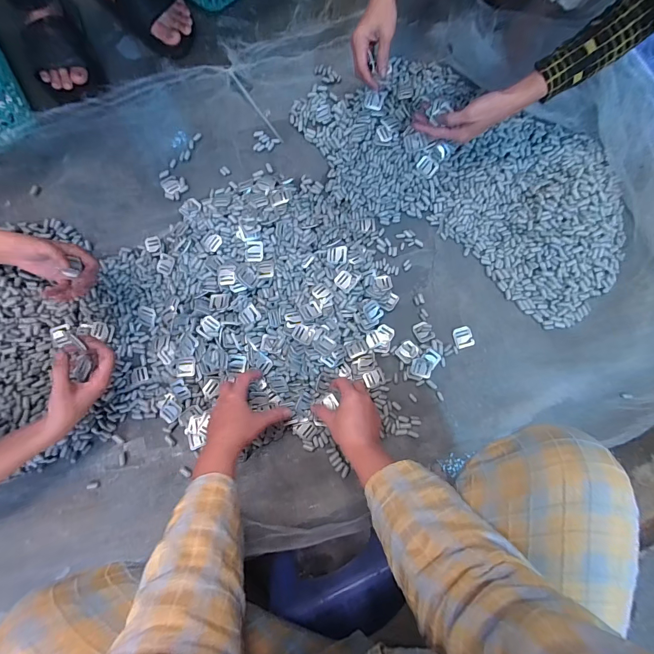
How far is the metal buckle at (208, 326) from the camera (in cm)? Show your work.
Edge pixels: (199, 321), (219, 334)
Actual span ≈ 3.9 cm
Span in the image = √((219 − 199)² + (334 − 321)²) = 24 px
Focal length ≈ 350 px
Distance from the camera = focal length × actual span ÷ span in the image = 350 × 3.9 ÷ 24 = 56.9 cm
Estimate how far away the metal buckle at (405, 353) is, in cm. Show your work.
Edge pixels: (400, 360), (415, 344)
Actual span ≈ 3.8 cm
Span in the image = √((415 − 400)² + (360 − 344)²) = 22 px
Distance from the camera = focal length × actual span ÷ span in the image = 350 × 3.8 ÷ 22 = 60.5 cm
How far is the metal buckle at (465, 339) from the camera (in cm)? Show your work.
Edge pixels: (459, 327), (466, 348)
Actual span ≈ 3.8 cm
Span in the image = √((466 − 459)² + (348 − 327)²) = 22 px
Distance from the camera = focal length × actual span ÷ span in the image = 350 × 3.8 ÷ 22 = 60.5 cm
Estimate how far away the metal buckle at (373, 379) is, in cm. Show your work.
Edge pixels: (364, 383), (383, 374)
Actual span ≈ 3.7 cm
Span in the image = √((383 − 364)² + (383 − 374)²) = 21 px
Distance from the camera = focal length × actual span ÷ span in the image = 350 × 3.7 ÷ 21 = 61.7 cm
